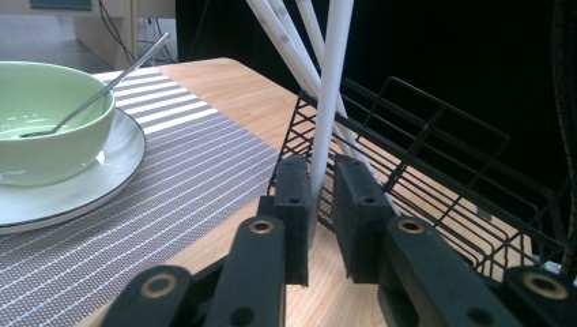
The spot at pixel [146, 301] appears at a camera distance of 5.0 cm.
The photo places the spot at pixel [188, 147] at a depth of 34.4 cm.
The spot at pixel [508, 102] sits 60.9 cm from the camera.
The z-distance from the camera to the spot at pixel [222, 59] is 58.1 cm.
The range from the camera to the spot at pixel [208, 206] is 28.6 cm.
A string stretched from the spot at pixel [146, 301] to the spot at pixel [222, 59] would measure 58.7 cm.
The spot at pixel [207, 121] appears at a camera distance of 39.8 cm.
